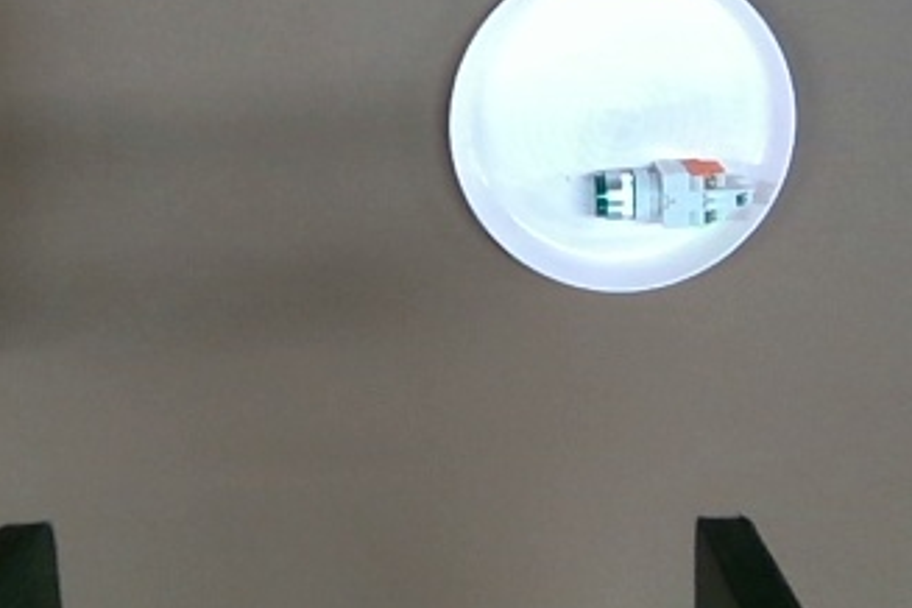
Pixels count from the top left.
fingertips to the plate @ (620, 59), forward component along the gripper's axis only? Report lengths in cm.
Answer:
42.6 cm.
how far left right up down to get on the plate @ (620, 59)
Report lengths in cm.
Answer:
10.7 cm right; 5.7 cm up.
